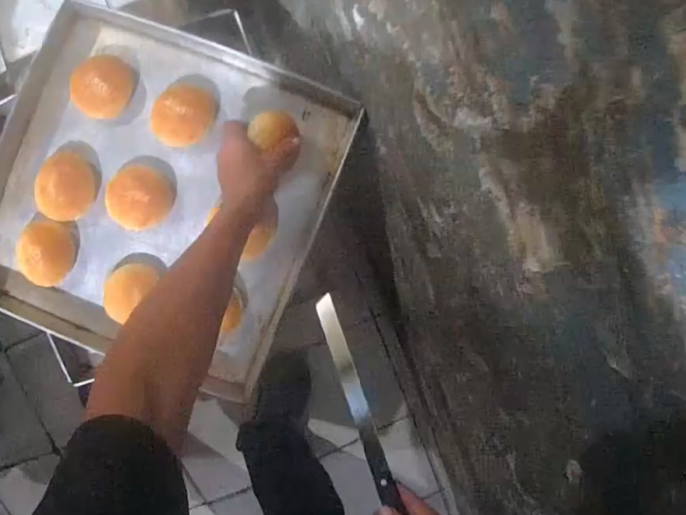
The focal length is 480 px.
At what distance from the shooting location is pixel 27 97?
54.9 cm

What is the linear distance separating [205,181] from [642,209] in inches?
22.23

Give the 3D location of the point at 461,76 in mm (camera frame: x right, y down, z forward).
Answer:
(106, -156, 391)

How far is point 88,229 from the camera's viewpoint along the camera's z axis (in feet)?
2.060

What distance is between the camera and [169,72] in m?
0.626

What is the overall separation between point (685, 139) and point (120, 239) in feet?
2.195

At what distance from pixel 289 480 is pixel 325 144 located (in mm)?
576

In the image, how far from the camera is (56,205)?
564 millimetres

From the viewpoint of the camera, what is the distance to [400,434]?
128.3 cm

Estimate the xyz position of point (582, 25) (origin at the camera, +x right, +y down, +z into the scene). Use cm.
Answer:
(14.5, -13.4, 23.3)

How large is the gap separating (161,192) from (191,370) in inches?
12.95

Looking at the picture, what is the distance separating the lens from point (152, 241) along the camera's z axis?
0.644 m

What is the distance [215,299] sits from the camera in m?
0.413

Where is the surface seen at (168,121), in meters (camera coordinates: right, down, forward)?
(-0.229, -0.181, 0.589)

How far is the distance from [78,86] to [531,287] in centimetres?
60.5

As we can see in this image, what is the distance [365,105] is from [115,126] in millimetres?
361

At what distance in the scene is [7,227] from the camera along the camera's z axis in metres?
0.590

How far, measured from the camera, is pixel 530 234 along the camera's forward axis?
0.404 m
